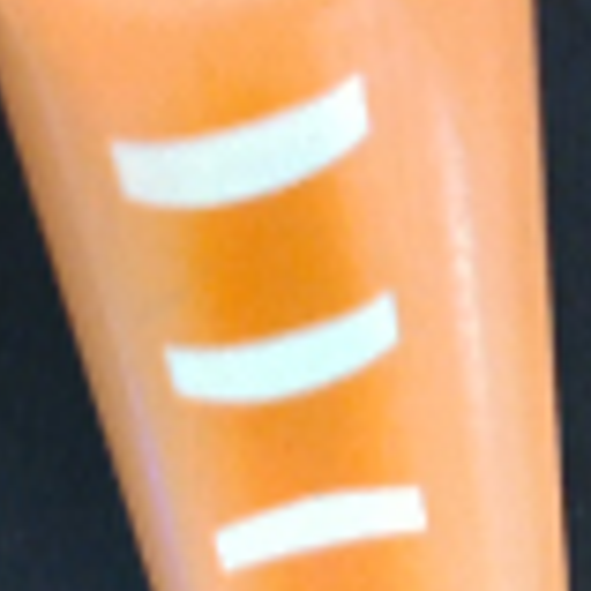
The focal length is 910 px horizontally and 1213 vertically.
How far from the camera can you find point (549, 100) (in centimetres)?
11.0

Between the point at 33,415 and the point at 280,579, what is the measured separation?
4.5 cm

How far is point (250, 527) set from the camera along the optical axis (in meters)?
0.093

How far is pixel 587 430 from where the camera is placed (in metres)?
0.126

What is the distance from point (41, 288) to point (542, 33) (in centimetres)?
6.6

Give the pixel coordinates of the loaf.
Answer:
(288, 340)

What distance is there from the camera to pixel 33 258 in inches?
4.57

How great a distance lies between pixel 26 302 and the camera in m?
0.118

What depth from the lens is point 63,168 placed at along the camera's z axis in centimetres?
8.2

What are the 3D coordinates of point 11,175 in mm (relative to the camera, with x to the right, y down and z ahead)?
(-34, -11, 112)

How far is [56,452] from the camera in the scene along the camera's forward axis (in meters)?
0.126

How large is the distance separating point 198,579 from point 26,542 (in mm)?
45

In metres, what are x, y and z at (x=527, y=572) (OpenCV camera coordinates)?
(0.026, 0.023, 0.100)

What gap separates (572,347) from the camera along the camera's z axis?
0.398 feet
